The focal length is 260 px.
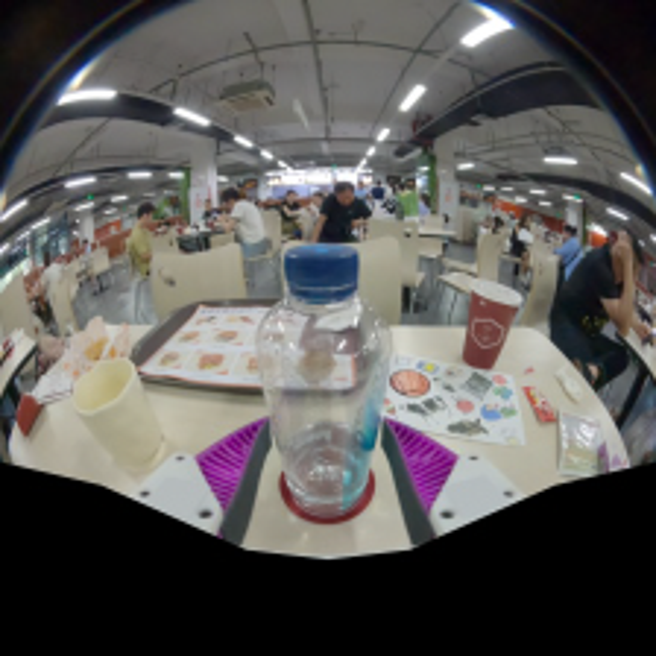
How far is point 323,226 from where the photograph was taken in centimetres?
242.8

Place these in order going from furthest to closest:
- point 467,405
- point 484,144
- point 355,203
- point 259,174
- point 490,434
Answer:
point 259,174
point 484,144
point 355,203
point 467,405
point 490,434

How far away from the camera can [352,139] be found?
612.9cm

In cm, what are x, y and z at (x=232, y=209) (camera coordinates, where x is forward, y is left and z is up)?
(226.7, 98.0, 118.6)

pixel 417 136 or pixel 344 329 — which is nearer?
pixel 344 329

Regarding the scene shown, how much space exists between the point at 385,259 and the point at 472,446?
0.575 meters

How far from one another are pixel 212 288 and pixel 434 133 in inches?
247.49

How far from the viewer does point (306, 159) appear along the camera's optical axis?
644.5 cm

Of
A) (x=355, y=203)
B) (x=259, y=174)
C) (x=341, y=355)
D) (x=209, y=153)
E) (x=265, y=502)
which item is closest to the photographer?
(x=341, y=355)

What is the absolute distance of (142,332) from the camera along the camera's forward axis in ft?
1.528

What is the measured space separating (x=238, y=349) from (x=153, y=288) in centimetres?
57.0

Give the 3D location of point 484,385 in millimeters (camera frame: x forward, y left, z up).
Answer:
(318, -227, -86)

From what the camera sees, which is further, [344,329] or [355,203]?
[355,203]

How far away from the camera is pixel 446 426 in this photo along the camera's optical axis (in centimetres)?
26.2

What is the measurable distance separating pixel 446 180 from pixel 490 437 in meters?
7.195

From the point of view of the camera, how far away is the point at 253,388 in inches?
12.34

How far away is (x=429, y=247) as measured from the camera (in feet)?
8.651

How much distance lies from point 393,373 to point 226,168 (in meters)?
8.272

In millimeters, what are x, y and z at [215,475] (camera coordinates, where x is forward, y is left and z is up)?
(82, 46, -60)

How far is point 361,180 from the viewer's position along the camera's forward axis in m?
6.775

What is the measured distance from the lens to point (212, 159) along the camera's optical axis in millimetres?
5332

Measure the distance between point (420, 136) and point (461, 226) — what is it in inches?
106.41

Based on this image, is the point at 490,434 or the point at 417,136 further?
the point at 417,136
